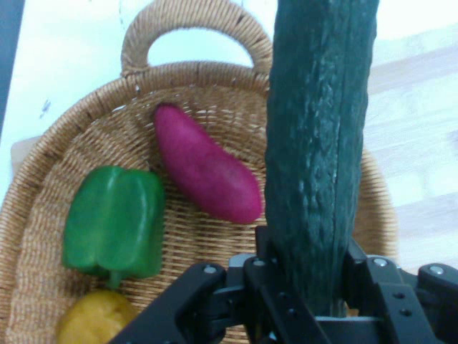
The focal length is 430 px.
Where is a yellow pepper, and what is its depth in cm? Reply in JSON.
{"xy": [99, 315], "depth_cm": 29.9}
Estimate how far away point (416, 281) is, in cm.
14.1
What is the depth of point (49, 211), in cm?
33.6
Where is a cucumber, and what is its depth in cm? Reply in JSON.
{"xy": [323, 37], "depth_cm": 13.2}
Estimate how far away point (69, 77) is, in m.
0.401
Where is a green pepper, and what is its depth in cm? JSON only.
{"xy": [113, 233], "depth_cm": 29.4}
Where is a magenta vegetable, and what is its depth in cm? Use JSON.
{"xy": [215, 180], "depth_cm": 31.3}
